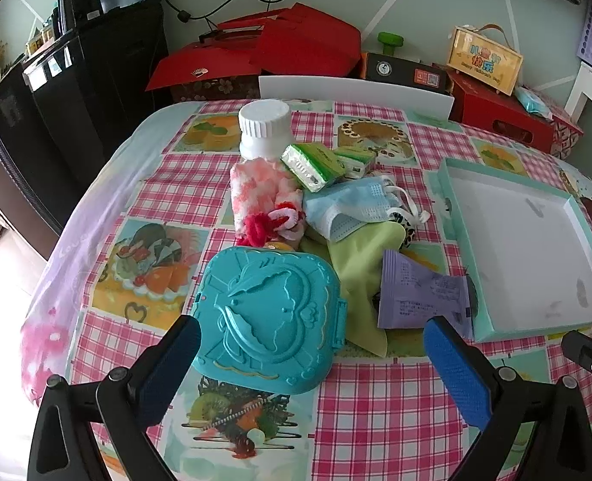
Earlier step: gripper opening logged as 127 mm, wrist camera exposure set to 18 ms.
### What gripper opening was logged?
127 mm

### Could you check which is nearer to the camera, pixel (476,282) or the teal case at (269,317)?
the teal case at (269,317)

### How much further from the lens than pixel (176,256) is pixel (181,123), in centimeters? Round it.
about 15 centimeters

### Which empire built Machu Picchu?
Machu Picchu was built by the Inca Empire.

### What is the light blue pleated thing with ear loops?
A disposable face mask

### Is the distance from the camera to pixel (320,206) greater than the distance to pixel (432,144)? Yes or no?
no

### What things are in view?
Teal case, white bottle, face mask, cloths, green packets, purple packet, white tray, red boxes

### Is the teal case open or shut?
The teal case is shut.

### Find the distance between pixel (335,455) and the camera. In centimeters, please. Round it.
about 14 centimeters

